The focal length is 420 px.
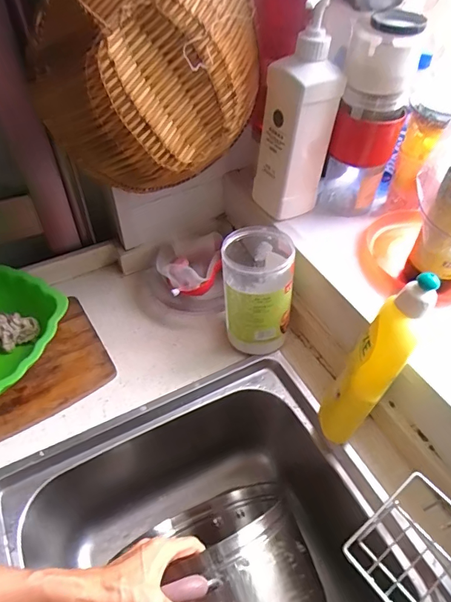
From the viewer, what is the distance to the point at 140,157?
1.796ft

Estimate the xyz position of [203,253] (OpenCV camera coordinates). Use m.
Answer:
(-0.038, -0.082, 0.737)

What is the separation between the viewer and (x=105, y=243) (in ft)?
2.473

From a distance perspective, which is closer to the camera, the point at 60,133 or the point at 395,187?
the point at 60,133

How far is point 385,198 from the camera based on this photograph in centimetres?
71.2

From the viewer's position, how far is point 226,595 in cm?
41.6

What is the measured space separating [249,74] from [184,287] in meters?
0.318

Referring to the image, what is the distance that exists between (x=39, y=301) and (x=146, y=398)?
0.227 m

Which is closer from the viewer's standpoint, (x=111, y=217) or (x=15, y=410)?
(x=15, y=410)

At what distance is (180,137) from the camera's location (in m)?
0.553

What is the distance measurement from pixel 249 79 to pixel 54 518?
0.668 m

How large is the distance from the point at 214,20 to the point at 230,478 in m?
0.670

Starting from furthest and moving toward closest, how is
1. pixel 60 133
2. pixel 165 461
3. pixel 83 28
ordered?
pixel 165 461 → pixel 60 133 → pixel 83 28

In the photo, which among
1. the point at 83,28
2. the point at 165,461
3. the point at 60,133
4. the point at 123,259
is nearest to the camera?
the point at 83,28

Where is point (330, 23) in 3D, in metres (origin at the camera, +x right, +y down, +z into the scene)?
(0.146, -0.387, 0.601)

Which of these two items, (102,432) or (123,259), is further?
(123,259)

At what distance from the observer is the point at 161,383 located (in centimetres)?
61.8

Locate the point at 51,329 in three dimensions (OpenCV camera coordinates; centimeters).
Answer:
(-24.2, 4.1, 58.5)

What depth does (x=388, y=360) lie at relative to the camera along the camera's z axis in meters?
0.447

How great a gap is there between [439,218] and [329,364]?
267 millimetres

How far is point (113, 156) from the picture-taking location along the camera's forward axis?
0.550m

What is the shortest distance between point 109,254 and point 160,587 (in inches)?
21.34

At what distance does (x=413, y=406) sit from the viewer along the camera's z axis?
20.92 inches
